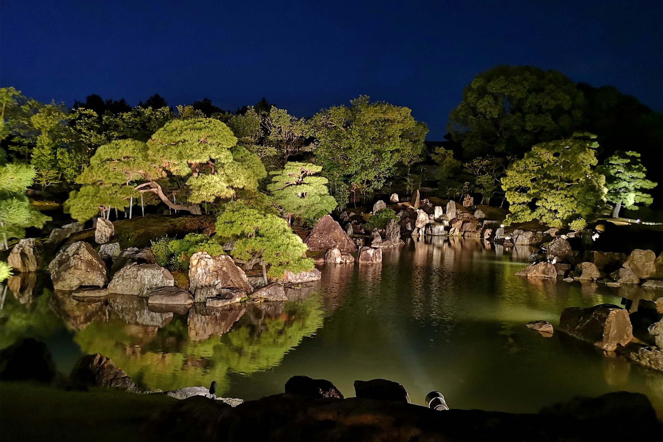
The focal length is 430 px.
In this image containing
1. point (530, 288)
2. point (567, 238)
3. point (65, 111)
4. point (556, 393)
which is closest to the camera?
point (556, 393)

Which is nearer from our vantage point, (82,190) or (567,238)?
(82,190)

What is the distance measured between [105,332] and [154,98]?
4031cm

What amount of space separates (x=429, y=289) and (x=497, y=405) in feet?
31.7

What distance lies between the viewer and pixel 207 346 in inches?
444

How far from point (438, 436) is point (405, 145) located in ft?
134

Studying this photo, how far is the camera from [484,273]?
21672mm

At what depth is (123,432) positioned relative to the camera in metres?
4.90

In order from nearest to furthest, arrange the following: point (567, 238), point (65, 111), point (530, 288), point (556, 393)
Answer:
point (556, 393) < point (530, 288) < point (567, 238) < point (65, 111)

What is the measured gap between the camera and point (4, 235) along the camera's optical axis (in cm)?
898

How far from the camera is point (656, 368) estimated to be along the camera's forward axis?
10375mm

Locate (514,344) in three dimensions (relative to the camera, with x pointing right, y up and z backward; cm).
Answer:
(508, -341, -1193)

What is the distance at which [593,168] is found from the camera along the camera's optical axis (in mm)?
34594

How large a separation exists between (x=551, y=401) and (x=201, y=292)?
11.2 m

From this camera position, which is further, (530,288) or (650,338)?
(530,288)

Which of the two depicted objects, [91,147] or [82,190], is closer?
[82,190]

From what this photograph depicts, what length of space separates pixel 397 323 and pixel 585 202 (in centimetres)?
2289

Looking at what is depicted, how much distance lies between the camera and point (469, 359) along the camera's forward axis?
1077 cm

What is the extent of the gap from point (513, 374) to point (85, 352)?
10.4m

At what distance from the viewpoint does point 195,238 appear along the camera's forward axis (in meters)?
17.1

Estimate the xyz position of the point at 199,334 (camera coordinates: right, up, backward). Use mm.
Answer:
(-3749, -3213, -12211)

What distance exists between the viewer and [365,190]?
43.0 metres

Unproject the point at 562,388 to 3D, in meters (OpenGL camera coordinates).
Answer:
(5.05, -3.67, -9.43)
